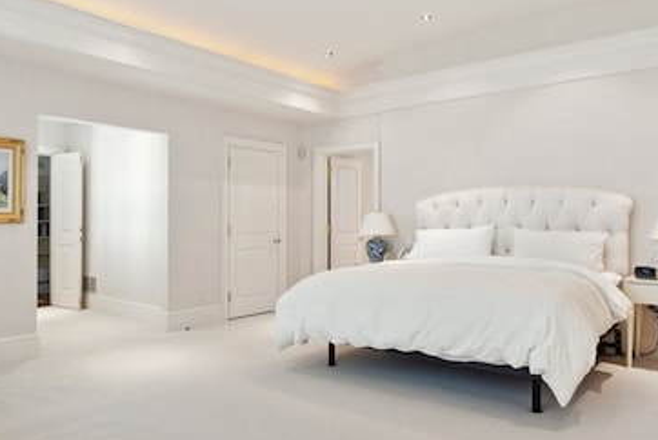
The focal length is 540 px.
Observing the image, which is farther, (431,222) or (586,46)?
(431,222)

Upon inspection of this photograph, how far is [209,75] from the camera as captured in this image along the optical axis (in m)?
5.28

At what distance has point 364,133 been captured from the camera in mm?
6532

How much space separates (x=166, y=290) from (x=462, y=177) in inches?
128

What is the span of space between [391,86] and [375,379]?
3411 millimetres

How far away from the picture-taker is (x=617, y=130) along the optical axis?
4675 millimetres

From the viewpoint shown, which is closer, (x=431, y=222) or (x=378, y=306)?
(x=378, y=306)

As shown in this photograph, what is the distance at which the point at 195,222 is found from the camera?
5.85 m

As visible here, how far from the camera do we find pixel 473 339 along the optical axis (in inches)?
127

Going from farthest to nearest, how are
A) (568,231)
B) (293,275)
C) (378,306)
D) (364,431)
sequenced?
(293,275)
(568,231)
(378,306)
(364,431)

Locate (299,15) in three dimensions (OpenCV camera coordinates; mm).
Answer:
(-261, -1820, 4796)

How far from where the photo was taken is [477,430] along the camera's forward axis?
9.60ft

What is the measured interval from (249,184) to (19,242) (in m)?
2.54

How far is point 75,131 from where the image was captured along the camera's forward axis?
281 inches

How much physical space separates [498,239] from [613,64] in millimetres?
1821

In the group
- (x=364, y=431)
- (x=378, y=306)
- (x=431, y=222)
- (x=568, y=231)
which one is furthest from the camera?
(x=431, y=222)

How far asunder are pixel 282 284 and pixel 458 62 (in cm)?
334

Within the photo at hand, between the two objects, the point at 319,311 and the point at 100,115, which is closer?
the point at 319,311

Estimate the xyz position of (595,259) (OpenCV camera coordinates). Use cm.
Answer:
(219, 32, 442)

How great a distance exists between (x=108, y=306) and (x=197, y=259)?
1.52 m

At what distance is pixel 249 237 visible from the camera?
6.43 metres

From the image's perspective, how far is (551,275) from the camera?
12.2 ft

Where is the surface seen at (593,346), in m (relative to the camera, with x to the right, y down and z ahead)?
(1.54, 0.73, 3.15)
